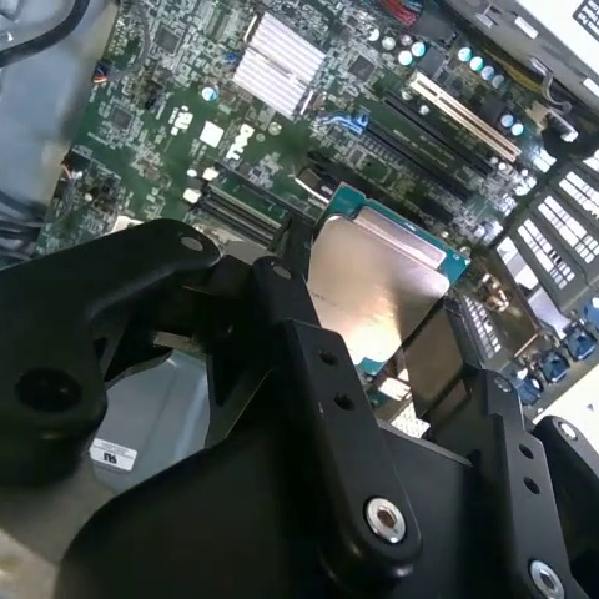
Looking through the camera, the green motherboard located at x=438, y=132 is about 32.5 cm away.
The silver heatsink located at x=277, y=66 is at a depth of 29.9 cm.
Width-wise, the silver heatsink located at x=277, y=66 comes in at 4.2 cm.
